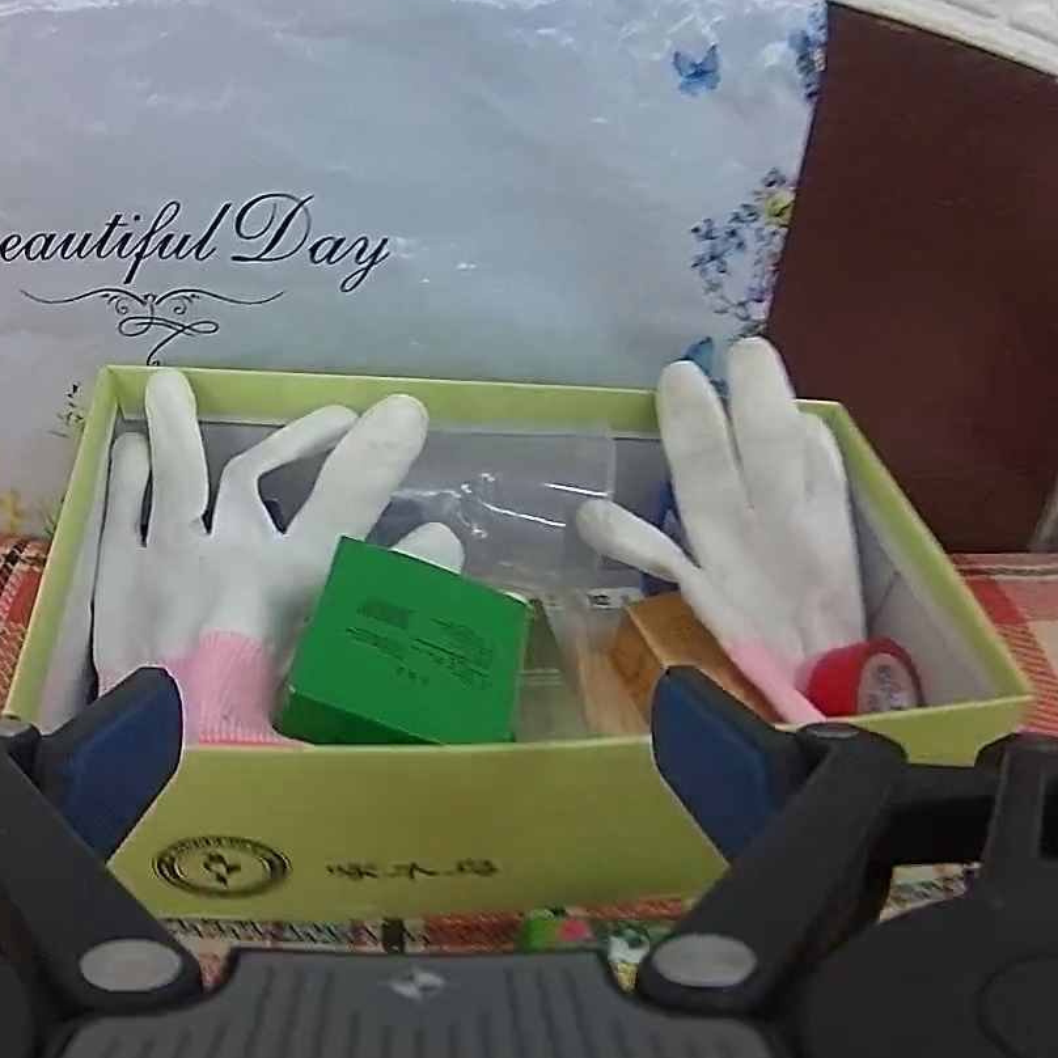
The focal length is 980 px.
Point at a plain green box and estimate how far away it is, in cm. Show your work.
Pixel: (411, 648)
Edges: (304, 632), (515, 695)
Span in the image = sqrt((515 - 304)^2 + (695 - 632)^2) = 220 px
Physical span: about 6.0 cm
Distance from the camera = focal length * physical span / span in the image = 980 * 6.0 / 220 = 26.7 cm
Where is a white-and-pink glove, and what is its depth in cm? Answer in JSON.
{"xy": [767, 572], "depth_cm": 31.1}
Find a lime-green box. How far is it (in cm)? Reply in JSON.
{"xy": [258, 832], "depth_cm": 22.4}
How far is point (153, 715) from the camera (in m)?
0.13
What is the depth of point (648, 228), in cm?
34.9
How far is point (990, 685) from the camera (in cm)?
25.2
